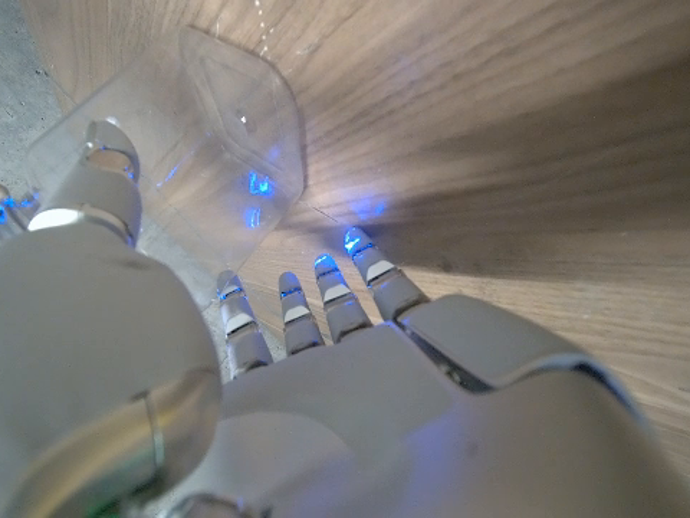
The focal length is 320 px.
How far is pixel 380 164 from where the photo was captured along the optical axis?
0.413 feet

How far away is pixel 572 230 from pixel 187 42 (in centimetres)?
15.6

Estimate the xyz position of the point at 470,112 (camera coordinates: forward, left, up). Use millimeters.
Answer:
(95, -33, 37)

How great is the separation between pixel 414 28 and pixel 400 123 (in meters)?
0.03

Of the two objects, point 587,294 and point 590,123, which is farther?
point 587,294

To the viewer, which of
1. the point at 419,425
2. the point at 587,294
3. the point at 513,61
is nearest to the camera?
the point at 419,425

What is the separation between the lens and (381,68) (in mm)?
99

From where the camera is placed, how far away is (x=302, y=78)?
11.7 cm

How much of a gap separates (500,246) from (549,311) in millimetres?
31

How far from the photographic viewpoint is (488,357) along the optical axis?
6.5 centimetres

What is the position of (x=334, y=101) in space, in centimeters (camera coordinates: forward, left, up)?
(11.7, 0.5, 5.2)

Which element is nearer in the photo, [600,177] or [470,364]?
[470,364]

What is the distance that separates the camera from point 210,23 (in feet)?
0.40

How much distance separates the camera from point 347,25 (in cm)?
9.5

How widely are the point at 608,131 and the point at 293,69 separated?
9.2cm

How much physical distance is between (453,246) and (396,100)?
0.188 ft

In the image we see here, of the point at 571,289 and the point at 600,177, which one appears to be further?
the point at 571,289

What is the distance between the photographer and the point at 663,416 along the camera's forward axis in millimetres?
133

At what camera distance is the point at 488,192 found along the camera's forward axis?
0.362ft

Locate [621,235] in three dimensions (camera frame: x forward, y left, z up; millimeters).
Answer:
(97, -71, 5)

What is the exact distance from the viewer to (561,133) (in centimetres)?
8.8

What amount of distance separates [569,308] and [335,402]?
10.1 centimetres

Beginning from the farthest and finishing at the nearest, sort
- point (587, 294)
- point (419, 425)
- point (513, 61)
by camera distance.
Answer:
point (587, 294) → point (513, 61) → point (419, 425)
